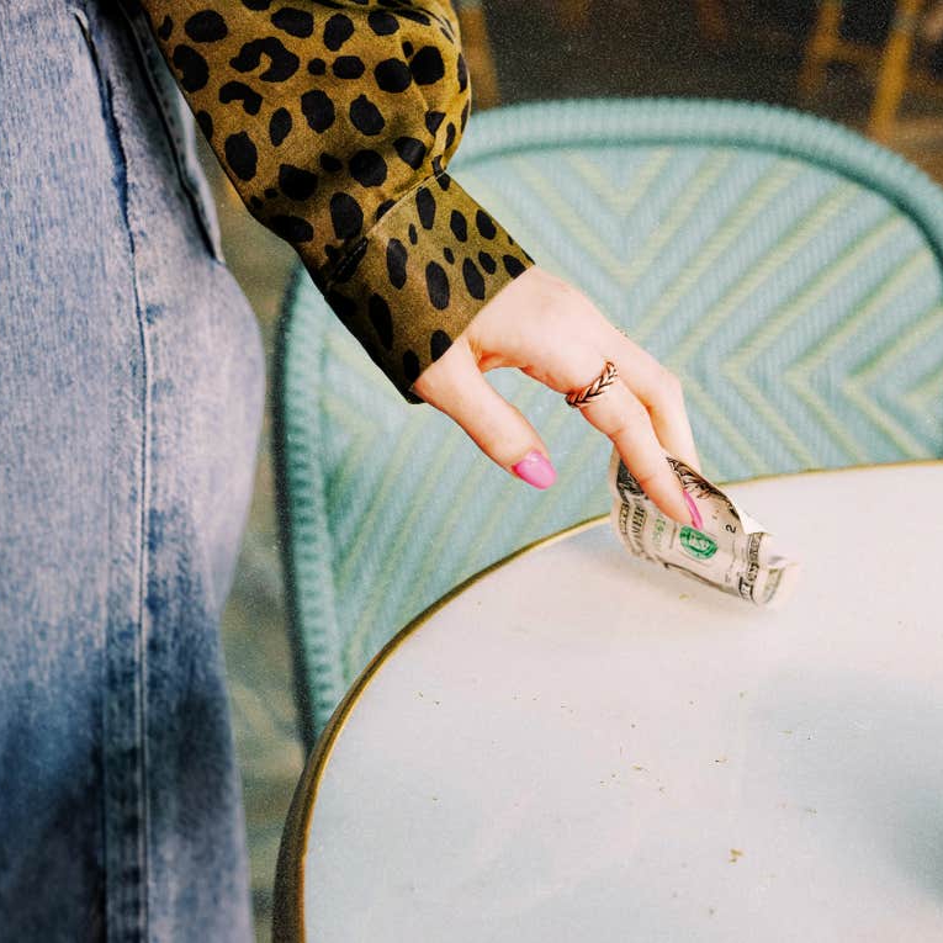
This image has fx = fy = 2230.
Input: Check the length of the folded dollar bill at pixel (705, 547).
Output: 3.6 inches.
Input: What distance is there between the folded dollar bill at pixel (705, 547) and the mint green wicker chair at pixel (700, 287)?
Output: 17.0 inches.
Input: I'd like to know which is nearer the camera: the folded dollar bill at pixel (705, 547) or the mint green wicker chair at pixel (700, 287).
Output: The folded dollar bill.
